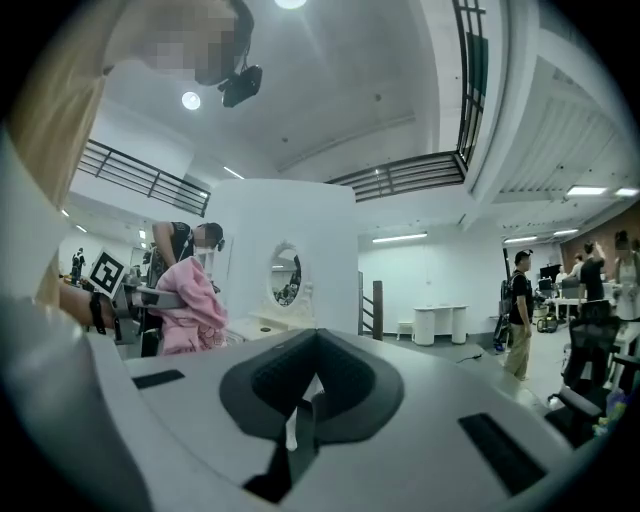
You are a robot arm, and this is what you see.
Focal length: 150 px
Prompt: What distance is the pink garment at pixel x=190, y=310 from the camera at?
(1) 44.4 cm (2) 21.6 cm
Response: (2) 21.6 cm

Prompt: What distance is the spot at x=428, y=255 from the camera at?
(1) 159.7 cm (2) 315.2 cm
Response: (2) 315.2 cm

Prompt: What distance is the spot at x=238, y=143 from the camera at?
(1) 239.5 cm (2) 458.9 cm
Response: (2) 458.9 cm

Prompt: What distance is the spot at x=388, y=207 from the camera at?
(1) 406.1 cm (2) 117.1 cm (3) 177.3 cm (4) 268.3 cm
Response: (4) 268.3 cm

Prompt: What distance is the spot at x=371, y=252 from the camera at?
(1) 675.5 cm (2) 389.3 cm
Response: (2) 389.3 cm

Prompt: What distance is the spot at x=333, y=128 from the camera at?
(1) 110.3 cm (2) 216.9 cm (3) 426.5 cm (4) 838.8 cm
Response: (3) 426.5 cm

